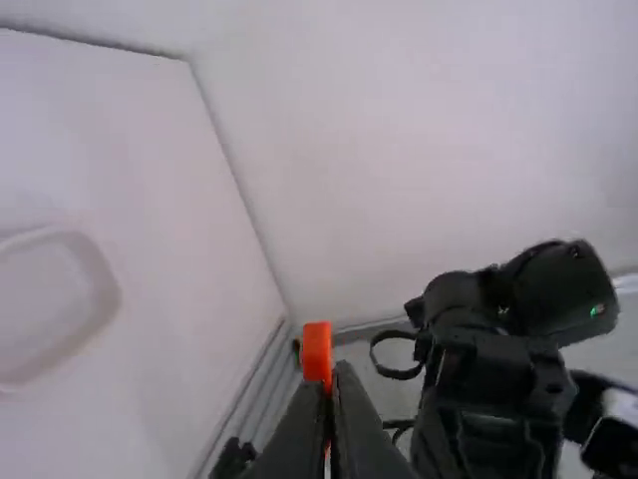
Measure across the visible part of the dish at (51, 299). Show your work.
True size ~ 16.1 cm
Edges: (60, 226), (60, 363)
Apparent size = 363 - 226 = 137 px
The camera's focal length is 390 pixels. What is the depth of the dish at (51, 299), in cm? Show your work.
Depth = focal length * true size / apparent size = 390 * 16.1 / 137 = 45.8 cm
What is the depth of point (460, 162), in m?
0.871
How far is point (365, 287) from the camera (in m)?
1.019
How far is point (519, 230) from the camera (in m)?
0.894
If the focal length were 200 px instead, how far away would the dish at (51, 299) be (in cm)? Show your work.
Depth = focal length * true size / apparent size = 200 * 16.1 / 137 = 23.5 cm
